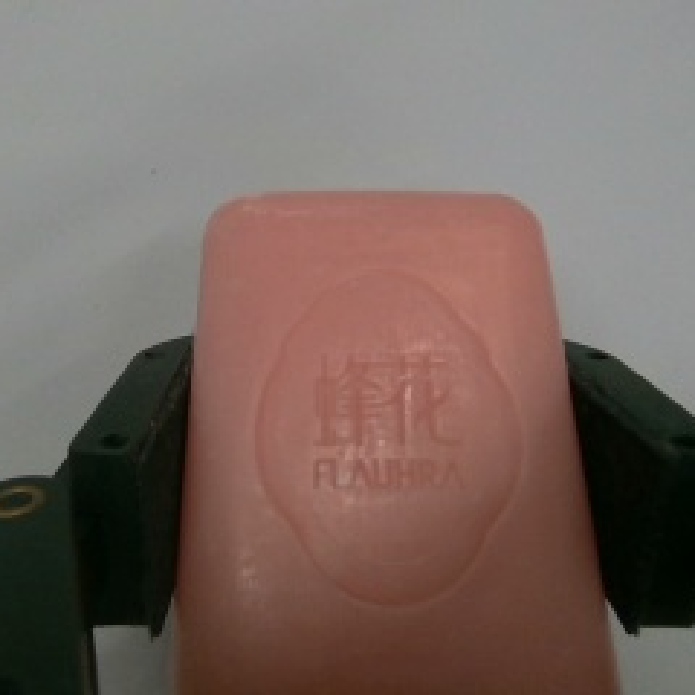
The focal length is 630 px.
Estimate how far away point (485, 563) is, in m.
0.067
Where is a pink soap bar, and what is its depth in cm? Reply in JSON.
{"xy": [389, 571], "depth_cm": 6.6}
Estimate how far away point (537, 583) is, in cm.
6.7
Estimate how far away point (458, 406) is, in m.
0.072
